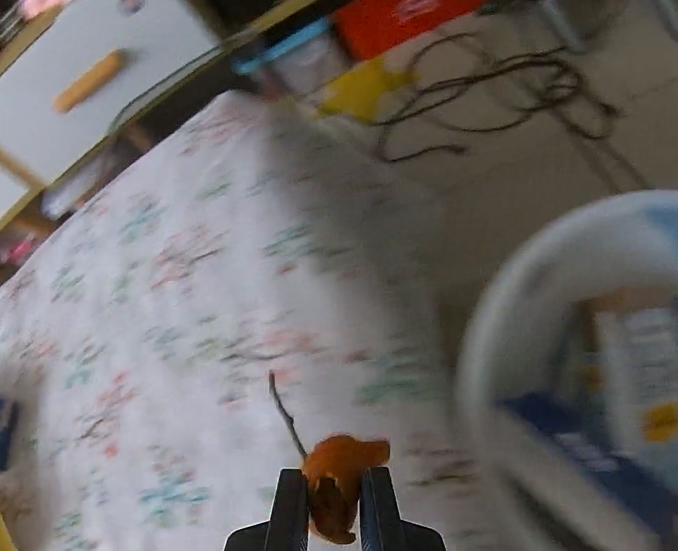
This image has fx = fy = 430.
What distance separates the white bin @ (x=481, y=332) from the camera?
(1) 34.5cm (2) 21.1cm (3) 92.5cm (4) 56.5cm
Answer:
2
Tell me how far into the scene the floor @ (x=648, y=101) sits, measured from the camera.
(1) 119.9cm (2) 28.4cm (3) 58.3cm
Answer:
3
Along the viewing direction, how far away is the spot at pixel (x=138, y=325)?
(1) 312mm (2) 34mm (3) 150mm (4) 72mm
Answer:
1
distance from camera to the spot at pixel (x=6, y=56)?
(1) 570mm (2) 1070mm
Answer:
1
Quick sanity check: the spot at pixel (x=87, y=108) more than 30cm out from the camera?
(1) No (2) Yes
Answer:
2
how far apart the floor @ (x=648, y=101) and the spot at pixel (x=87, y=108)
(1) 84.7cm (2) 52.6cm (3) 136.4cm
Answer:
1
